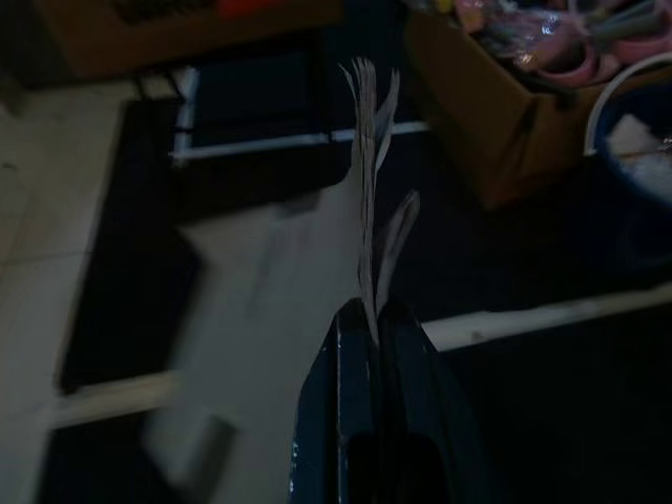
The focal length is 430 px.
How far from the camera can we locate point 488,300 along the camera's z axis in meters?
0.843

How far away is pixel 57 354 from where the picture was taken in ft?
2.883

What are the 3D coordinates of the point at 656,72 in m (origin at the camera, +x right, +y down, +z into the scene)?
(0.552, -0.302, 0.739)

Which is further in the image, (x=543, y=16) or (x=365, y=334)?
(x=543, y=16)

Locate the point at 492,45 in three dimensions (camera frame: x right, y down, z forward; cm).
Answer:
(30.0, -38.8, 81.8)

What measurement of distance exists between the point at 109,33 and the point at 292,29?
0.289 meters

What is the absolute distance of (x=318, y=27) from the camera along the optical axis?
0.766 metres

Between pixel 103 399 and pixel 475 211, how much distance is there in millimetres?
850

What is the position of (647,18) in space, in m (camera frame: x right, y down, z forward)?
(0.528, -0.391, 0.730)

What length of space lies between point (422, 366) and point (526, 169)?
0.858 meters

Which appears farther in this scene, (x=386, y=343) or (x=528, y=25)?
(x=528, y=25)

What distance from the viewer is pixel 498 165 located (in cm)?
85.0

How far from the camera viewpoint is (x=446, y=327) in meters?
0.806

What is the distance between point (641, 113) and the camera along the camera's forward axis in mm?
773

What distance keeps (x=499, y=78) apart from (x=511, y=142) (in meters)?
0.118

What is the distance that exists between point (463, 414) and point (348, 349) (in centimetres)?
2.3

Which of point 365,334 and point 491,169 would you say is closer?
point 365,334

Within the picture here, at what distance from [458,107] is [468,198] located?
0.207 metres

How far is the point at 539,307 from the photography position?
833 millimetres

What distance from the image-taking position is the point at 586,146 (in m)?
0.715

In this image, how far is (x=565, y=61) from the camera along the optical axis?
78.0cm
